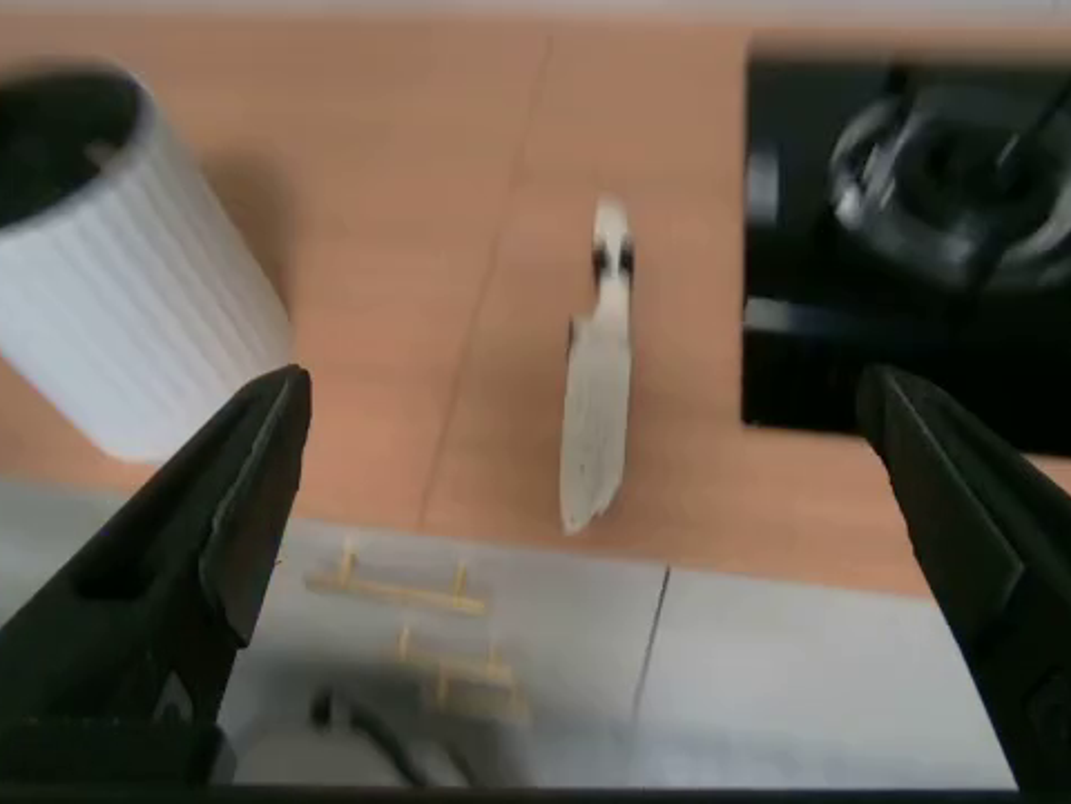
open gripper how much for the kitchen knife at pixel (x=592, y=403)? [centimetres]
roughly 4.0 cm
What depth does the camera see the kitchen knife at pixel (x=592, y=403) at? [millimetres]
roughly 436 mm
